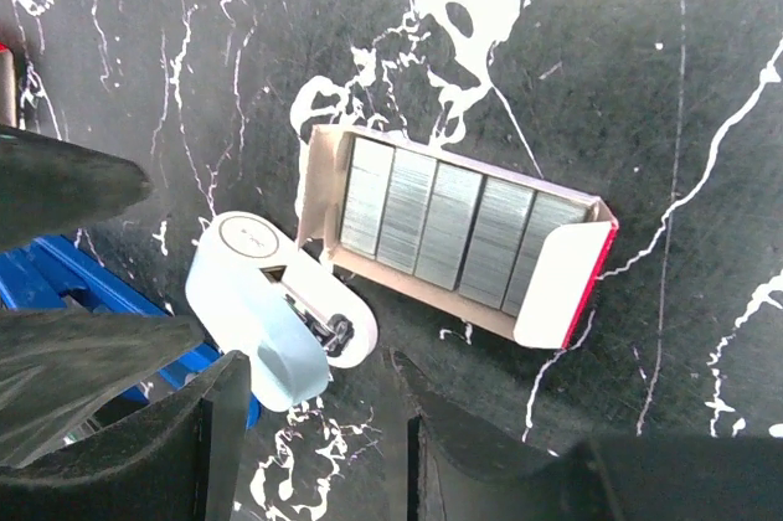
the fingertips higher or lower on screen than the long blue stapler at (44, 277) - lower
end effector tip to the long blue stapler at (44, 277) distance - 17 cm
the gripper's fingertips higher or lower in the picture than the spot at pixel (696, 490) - higher
